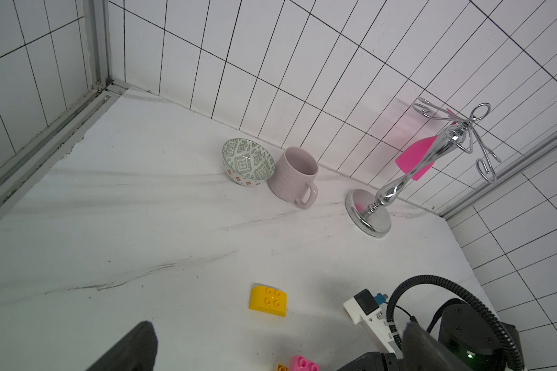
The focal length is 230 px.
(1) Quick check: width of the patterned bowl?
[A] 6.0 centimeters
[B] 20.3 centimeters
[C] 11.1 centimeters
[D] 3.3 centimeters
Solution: [C]
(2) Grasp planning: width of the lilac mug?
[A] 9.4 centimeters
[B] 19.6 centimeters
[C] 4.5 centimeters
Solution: [A]
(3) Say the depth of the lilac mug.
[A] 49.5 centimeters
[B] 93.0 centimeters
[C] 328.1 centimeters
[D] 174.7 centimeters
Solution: [A]
